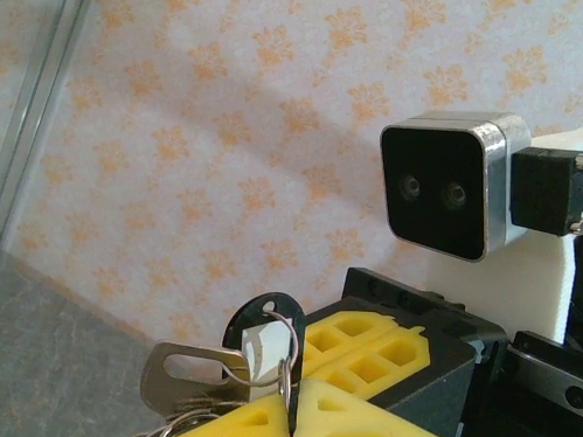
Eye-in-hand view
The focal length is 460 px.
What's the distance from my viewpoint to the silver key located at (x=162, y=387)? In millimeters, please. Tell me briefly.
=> The camera is separated from the silver key located at (x=162, y=387) by 112 millimeters.
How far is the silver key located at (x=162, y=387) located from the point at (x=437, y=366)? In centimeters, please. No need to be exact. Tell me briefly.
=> Straight-line distance, the silver key located at (x=162, y=387) to the point at (x=437, y=366): 7 centimeters.
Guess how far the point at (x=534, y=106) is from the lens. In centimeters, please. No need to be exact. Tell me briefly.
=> The distance from the camera to the point at (x=534, y=106) is 57 centimeters.
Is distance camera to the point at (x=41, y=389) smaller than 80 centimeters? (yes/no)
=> Yes
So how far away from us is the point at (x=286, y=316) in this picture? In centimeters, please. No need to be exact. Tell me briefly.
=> Looking through the camera, the point at (x=286, y=316) is about 11 centimeters away.
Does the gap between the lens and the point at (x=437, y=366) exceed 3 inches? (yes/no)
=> Yes
